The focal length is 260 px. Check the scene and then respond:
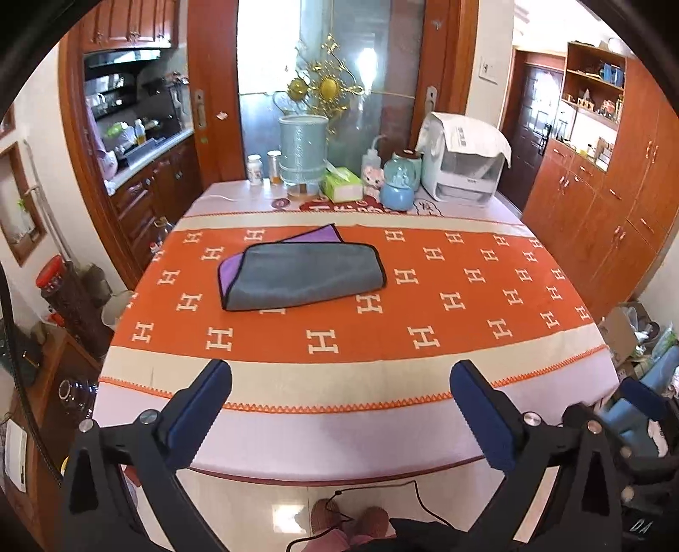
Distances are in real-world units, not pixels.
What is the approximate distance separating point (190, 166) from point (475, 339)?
238.2 cm

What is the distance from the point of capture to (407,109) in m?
0.738

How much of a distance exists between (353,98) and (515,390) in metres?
0.928

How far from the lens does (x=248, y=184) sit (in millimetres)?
829

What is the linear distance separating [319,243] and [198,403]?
0.522m

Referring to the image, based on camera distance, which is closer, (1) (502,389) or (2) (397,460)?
(2) (397,460)

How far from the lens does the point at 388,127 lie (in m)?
0.792

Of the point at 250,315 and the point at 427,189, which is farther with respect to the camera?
the point at 427,189

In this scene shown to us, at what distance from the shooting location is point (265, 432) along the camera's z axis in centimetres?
30.7

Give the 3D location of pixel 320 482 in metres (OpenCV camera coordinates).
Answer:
(-0.023, 0.257, 0.276)

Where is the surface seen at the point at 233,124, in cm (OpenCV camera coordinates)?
(-36.1, -56.5, 72.2)

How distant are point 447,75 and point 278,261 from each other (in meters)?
0.844

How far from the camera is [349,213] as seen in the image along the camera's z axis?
27.76 inches

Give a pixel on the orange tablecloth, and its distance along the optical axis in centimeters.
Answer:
(467,306), 48.4 centimeters

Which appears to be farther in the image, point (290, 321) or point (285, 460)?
point (290, 321)

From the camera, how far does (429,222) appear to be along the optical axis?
697 mm

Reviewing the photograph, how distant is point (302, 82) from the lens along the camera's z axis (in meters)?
0.665

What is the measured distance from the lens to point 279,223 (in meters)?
0.654
